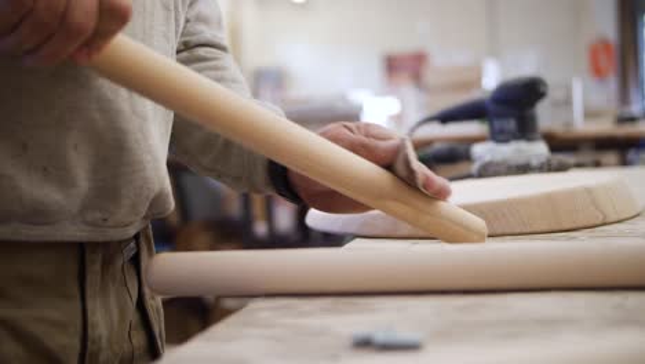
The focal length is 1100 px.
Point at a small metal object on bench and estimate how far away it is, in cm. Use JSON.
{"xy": [387, 339], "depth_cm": 83.6}
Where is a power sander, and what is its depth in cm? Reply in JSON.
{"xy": [503, 133], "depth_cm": 186.5}
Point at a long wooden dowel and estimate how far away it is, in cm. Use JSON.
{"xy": [281, 139], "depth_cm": 100.7}
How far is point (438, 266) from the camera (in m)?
0.975
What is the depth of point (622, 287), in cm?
97.5
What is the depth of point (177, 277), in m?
1.001
